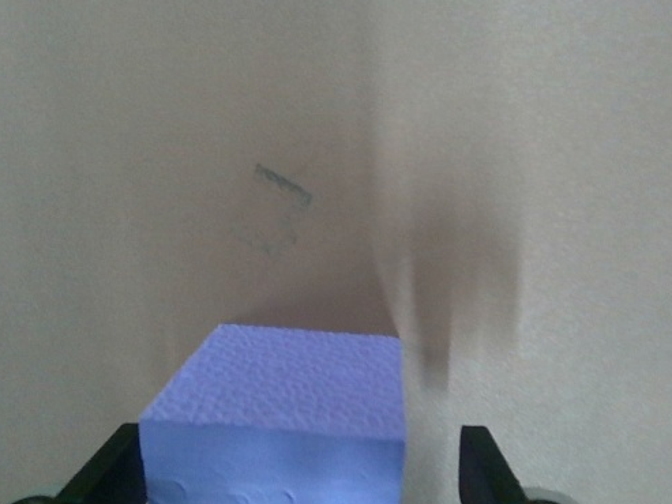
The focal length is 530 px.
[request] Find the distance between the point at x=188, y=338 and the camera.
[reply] I'd estimate 0.178 metres.
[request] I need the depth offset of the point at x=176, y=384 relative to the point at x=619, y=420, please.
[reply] Estimated -0.034 metres.
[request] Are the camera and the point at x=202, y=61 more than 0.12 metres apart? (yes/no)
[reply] Yes
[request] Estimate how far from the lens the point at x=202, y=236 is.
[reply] The camera is 0.170 metres from the point at x=202, y=236.
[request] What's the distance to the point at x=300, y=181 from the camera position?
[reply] It's 0.163 metres away.
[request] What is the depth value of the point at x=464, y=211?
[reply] 0.160 metres, roughly.
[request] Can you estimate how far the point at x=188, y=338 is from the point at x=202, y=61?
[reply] The distance is about 0.089 metres.
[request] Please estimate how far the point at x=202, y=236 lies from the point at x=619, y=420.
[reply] Estimated: 0.146 metres.
